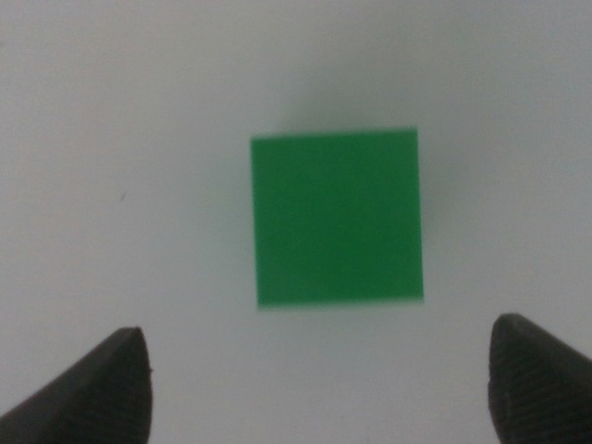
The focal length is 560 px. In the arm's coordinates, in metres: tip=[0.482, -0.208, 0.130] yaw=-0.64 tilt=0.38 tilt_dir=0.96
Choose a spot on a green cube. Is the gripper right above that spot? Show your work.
Green cube: pixel (336, 180)
Spot straight below the gripper: (326, 296)
Offset right in the picture ~ 0.004 m
Offset up in the picture ~ 0.040 m
Picture right, in the arm's axes = (cos(yaw), sin(yaw)) = (cos(-0.64), sin(-0.64)) = (0.802, -0.597)
Picture up, in the arm's axes = (-sin(yaw), cos(yaw)) = (0.597, 0.802)
Move = offset right * picture right + offset up * picture up = 0.004 * (0.802, -0.597) + 0.040 * (0.597, 0.802) = (0.027, 0.030) m
New position = tip + move = (0.482, -0.208) + (0.027, 0.030) = (0.509, -0.178) m
Distance to move = sqrt(0.027**2 + 0.030**2) = 0.040 m
Lined up (within 0.02 m)? 0.040 >= 0.02, so no
